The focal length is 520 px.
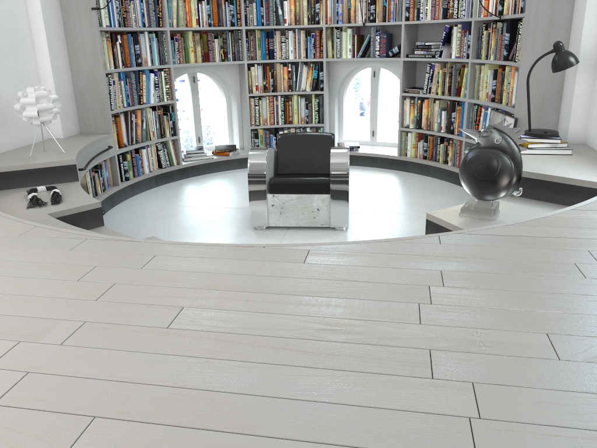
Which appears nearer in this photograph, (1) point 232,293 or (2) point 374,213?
(1) point 232,293

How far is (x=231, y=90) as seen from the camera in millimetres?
6483

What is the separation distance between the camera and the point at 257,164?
4175 mm

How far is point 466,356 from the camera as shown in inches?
55.1

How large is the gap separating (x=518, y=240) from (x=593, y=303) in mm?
548

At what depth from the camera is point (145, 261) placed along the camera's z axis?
2.06m

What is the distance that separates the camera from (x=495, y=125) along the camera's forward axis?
2814 millimetres

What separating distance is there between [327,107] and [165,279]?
4868mm

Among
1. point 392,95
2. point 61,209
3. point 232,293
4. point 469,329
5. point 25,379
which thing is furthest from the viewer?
point 392,95

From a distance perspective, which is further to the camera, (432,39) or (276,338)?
(432,39)

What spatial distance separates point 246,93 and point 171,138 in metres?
1.07

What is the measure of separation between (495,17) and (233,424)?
448cm

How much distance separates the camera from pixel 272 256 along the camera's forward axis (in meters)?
2.07

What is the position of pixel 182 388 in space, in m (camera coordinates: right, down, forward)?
(-0.29, 0.45, 1.31)

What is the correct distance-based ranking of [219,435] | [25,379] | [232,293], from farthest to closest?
[232,293], [25,379], [219,435]

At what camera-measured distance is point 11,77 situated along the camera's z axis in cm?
430

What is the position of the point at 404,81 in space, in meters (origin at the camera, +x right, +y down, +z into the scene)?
(1.19, -1.43, 5.82)

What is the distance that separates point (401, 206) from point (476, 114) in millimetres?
1237

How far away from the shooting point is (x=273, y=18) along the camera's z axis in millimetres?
6021

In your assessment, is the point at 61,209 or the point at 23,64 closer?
the point at 61,209

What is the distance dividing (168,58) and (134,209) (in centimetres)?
174

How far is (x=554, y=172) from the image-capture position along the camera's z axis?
3.19 metres

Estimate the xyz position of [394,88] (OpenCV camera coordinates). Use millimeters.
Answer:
(5387, -6703, 28855)
